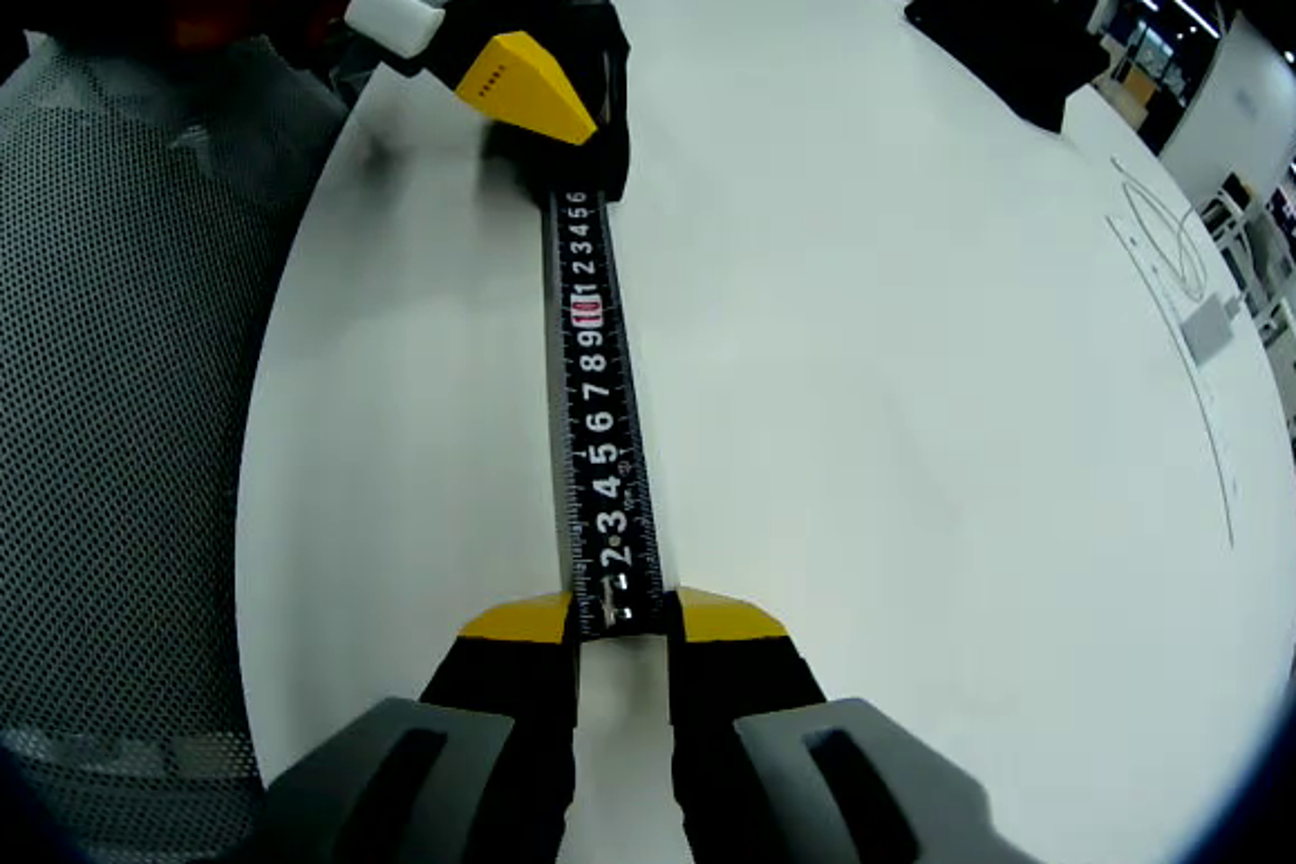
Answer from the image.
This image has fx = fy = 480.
Question: the black tape measure seen at [607, 524], width
Answer: Approximately 22 mm.

